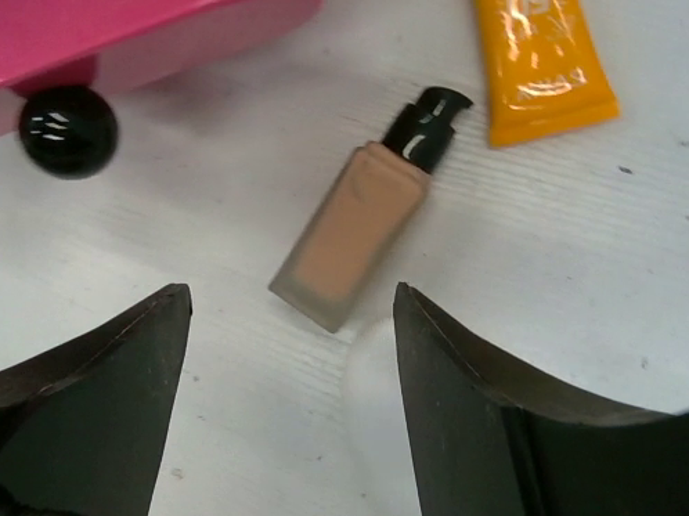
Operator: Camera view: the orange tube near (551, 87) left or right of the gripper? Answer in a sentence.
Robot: I'd say right.
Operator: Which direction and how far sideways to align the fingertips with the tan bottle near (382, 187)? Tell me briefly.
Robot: Something like 1.2 inches to the right.
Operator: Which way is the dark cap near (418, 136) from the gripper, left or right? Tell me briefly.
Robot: Hmm, right.
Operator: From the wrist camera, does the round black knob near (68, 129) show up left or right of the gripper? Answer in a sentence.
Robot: I'd say left.
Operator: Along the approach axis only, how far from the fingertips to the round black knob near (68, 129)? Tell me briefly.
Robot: 1.7 inches in the pointing direction.
